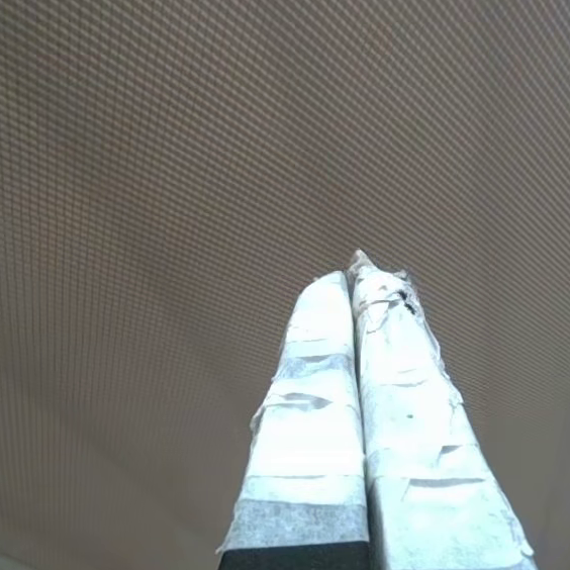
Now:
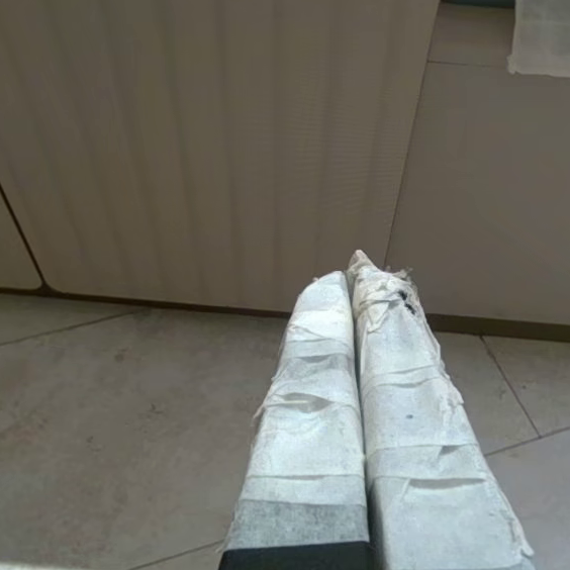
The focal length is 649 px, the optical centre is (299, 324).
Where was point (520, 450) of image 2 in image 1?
out of view
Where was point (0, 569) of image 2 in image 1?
out of view
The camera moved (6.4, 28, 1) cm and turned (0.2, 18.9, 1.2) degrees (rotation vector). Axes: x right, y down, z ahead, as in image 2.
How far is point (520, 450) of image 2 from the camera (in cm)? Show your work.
Match in image 1: out of view, so can't triangulate
Estimated depth: about 81.2 cm
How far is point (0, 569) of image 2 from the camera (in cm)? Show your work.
Match in image 1: out of view, so can't triangulate
Estimated depth: about 69.2 cm
